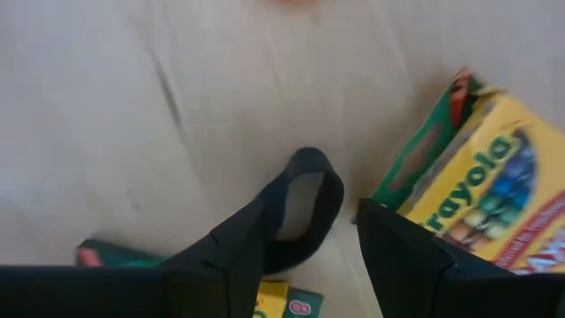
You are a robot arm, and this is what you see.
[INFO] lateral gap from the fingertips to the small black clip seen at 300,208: Left 0.004 m.
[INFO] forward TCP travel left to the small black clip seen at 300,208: 0.010 m.
